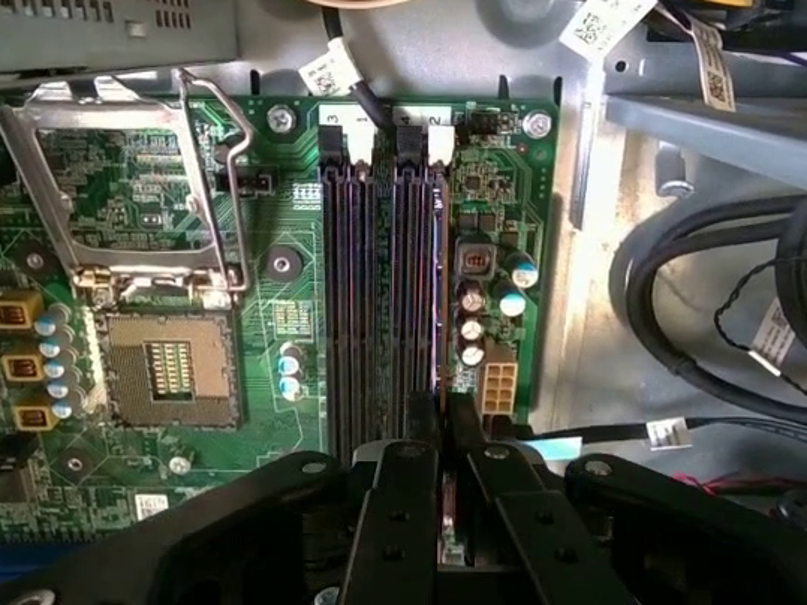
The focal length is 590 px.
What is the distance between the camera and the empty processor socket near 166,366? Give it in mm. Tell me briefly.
The distance between the lens and the empty processor socket near 166,366 is 190 millimeters.
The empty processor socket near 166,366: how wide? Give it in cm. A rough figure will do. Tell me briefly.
Measured across, the empty processor socket near 166,366 comes to 4 centimeters.
